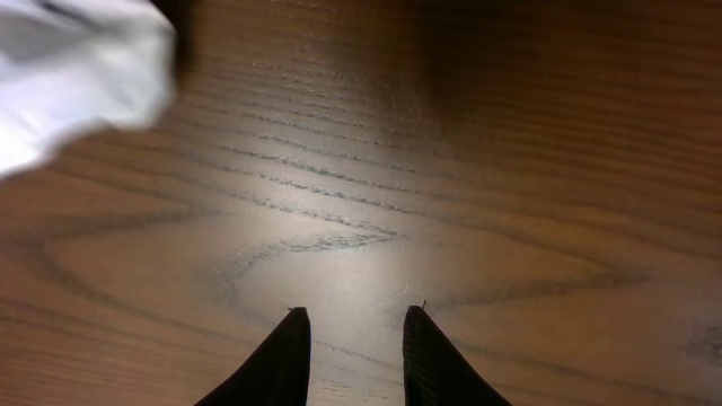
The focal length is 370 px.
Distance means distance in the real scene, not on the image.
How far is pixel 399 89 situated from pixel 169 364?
0.638 ft

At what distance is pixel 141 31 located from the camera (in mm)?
135

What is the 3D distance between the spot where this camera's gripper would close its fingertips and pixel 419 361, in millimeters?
26

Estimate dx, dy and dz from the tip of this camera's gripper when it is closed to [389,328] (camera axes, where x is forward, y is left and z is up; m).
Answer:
(0.089, -0.016, -0.029)

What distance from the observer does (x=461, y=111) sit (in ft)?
0.456

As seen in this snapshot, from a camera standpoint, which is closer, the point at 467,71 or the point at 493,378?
the point at 467,71

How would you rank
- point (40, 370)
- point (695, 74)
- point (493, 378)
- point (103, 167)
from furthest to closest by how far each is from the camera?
point (40, 370)
point (493, 378)
point (103, 167)
point (695, 74)

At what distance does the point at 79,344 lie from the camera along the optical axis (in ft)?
0.674

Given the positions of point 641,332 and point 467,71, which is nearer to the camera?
point 467,71

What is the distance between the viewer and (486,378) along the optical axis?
0.192 meters

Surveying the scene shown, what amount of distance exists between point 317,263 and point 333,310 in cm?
2.8

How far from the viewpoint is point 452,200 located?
154 mm

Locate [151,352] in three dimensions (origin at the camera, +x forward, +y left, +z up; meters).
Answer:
(0.203, 0.115, -0.085)

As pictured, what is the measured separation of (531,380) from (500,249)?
83 mm

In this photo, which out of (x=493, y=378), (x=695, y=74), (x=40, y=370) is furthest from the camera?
(x=40, y=370)

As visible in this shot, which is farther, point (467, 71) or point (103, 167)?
point (103, 167)

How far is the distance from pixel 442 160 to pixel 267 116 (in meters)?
0.072

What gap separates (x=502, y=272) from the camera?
166mm

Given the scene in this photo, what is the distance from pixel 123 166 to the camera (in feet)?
0.521

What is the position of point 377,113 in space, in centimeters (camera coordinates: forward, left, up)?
(14.2, -0.8, 3.4)

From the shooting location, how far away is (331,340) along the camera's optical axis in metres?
0.189

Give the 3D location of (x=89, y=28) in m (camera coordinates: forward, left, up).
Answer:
(0.136, 0.101, 0.065)

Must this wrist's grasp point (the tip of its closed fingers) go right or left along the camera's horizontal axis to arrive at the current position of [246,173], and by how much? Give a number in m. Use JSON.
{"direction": "left", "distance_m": 0.047}

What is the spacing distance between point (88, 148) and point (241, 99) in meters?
0.074

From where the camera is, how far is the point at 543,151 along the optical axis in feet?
0.468

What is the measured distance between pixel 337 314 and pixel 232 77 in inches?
4.66

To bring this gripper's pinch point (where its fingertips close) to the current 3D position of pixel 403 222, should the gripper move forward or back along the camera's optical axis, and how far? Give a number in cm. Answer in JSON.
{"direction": "forward", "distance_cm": 6.5}
